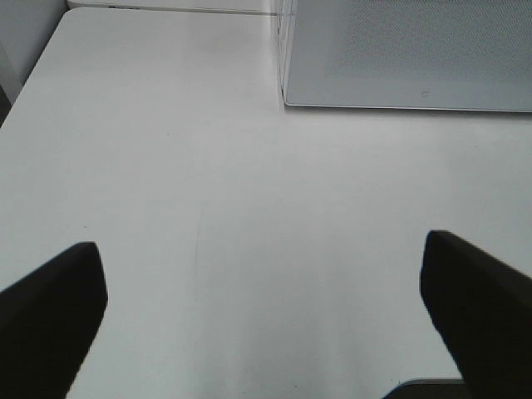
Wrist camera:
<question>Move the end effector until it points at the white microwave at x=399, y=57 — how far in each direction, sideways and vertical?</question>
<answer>right: 0.159 m, then up: 0.037 m</answer>
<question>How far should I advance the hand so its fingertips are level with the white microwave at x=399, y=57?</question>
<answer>around 0.385 m</answer>
